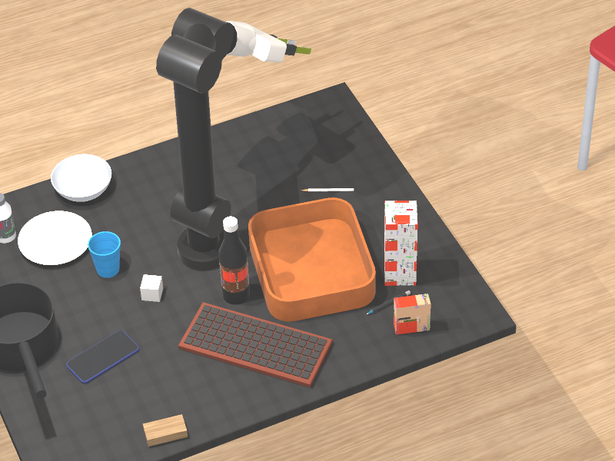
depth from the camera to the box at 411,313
Approx. 3.86m
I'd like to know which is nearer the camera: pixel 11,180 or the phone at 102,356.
The phone at 102,356
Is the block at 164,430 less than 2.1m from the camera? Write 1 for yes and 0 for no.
0
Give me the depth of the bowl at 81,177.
Approx. 4.24m
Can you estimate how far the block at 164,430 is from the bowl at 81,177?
Approx. 0.78m
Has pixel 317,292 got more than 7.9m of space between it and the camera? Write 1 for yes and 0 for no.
0
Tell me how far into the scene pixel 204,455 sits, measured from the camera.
Approx. 4.58m
